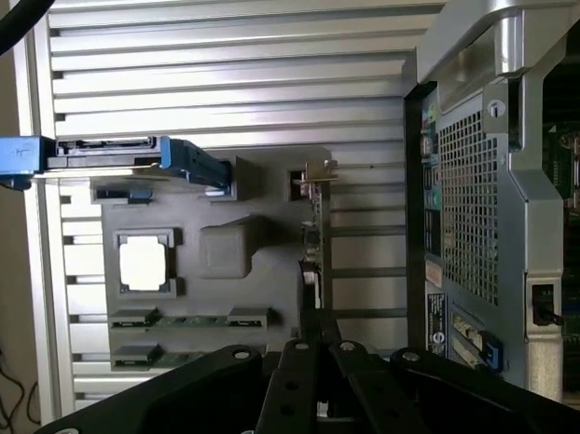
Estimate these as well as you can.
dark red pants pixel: Dark red pants not visible.
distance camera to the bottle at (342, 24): Not in view.
